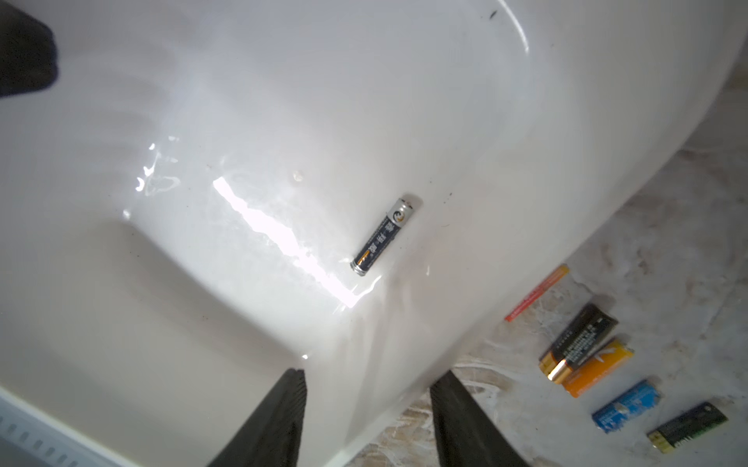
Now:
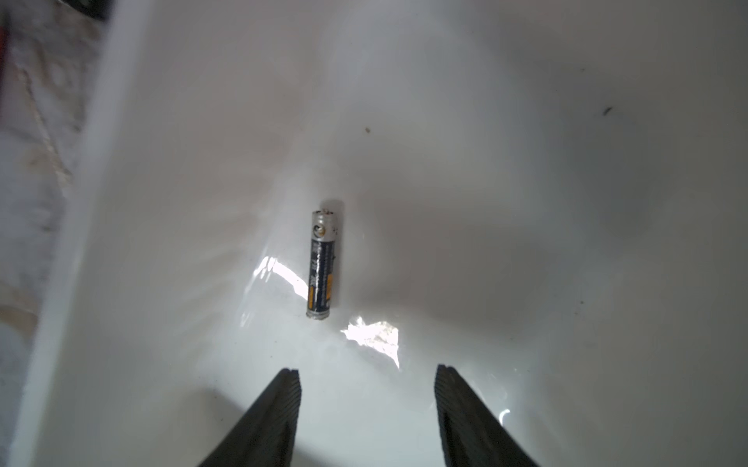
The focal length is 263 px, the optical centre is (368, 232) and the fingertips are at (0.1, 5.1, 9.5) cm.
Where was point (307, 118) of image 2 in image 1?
out of view
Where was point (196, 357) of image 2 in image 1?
[117, 192]
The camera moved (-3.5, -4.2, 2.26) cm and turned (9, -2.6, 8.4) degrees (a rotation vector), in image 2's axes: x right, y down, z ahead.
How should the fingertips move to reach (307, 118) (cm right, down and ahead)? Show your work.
Match in image 1: out of view, so can't triangulate
Depth by eye ~ 10.6 cm
Right of the camera ~ -2.4 cm
Down from the camera ~ -4.3 cm
From the fingertips = (right, down, depth) - fingertips = (-2.4, -4.3, 10.6) - (0.1, 5.1, 9.5) = (-2.5, -9.4, 1.1) cm
Between the fingers? no
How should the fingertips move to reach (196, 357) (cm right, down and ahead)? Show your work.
Match in image 1: (117, 192)
Lens distortion: small, but non-square pixels can throw off triangulation
Depth by eye ~ 13.3 cm
Right of the camera ~ -8.7 cm
Down from the camera ~ 5.9 cm
From the fingertips = (right, down, depth) - fingertips = (-8.7, 5.9, 13.3) - (0.1, 5.1, 9.5) = (-8.8, 0.8, 3.8) cm
Between the fingers? no
